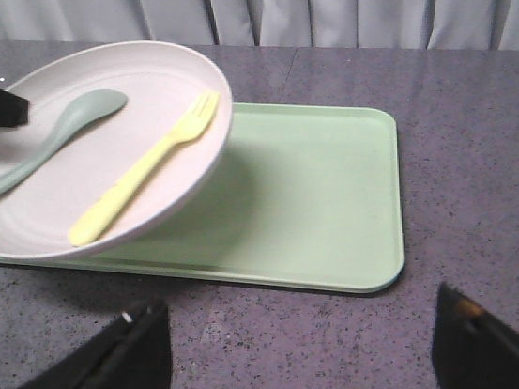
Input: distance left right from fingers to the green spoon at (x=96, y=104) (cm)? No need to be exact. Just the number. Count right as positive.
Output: -18
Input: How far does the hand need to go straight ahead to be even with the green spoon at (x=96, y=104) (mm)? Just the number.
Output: 320
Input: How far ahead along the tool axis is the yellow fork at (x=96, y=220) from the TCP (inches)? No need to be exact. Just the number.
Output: 8
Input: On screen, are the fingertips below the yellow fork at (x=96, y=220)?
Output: yes
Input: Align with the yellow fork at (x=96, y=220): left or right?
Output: left
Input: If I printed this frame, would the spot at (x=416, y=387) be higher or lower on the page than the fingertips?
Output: lower
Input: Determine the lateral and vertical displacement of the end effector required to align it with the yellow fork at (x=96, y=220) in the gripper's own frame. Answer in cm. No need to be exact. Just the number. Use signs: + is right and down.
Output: -15, 6
